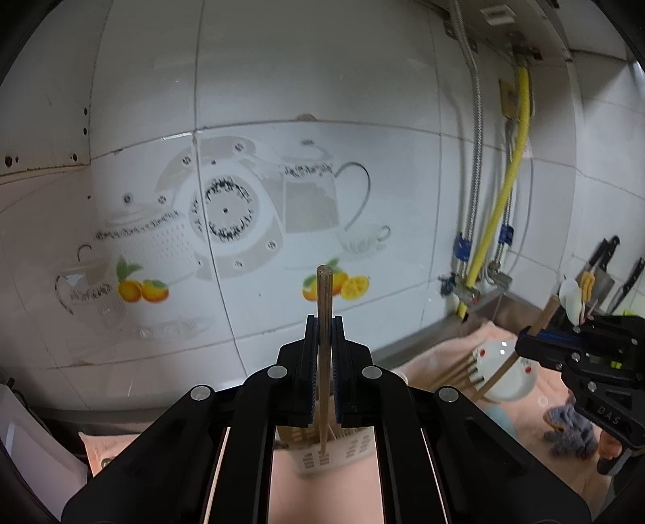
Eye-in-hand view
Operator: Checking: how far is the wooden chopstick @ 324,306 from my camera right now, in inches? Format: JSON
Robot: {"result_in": 4.3}
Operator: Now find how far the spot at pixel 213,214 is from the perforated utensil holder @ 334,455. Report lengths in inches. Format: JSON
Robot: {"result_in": 13.4}
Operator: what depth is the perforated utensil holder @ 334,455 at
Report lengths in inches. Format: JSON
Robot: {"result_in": 10.4}
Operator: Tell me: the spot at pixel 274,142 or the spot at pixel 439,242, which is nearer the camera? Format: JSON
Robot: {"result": "spot at pixel 274,142"}
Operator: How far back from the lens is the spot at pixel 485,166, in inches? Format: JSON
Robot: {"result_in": 14.8}
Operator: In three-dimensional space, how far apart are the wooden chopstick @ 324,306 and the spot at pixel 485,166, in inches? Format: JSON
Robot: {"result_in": 17.7}
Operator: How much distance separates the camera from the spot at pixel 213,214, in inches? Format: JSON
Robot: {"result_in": 9.2}
